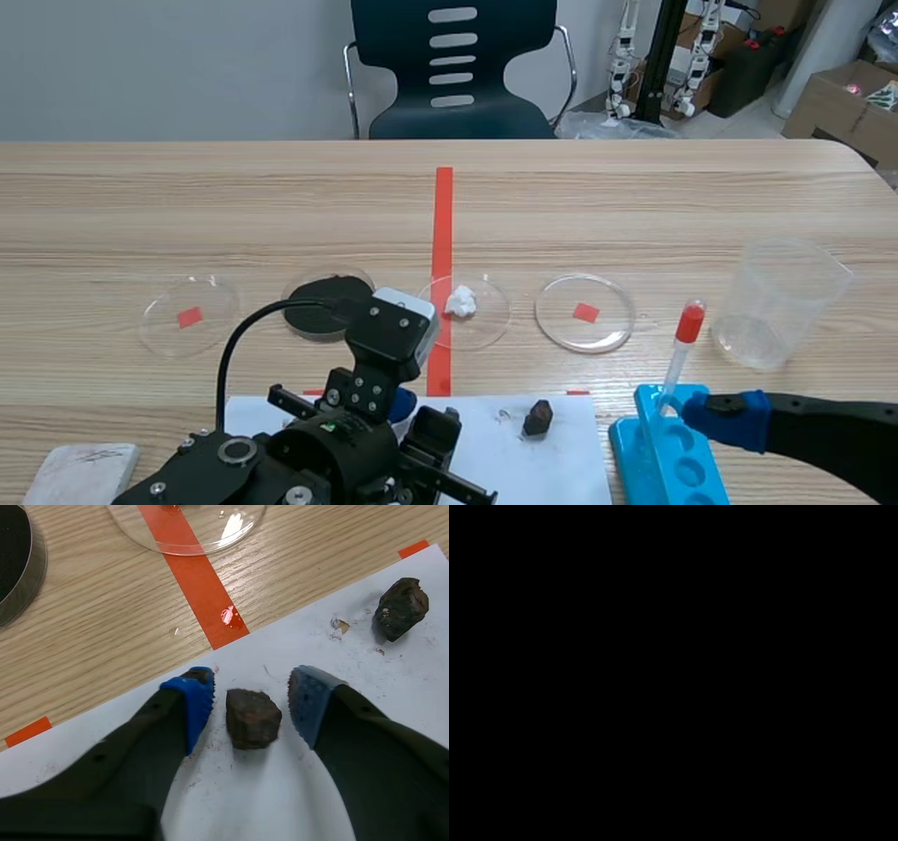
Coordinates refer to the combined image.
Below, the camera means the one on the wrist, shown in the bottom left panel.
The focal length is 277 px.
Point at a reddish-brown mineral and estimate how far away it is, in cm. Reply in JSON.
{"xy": [253, 718], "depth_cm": 12.1}
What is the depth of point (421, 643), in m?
0.14
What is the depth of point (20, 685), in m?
0.13
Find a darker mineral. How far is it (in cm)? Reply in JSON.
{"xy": [400, 609], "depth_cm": 12.5}
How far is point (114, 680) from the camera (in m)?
0.13
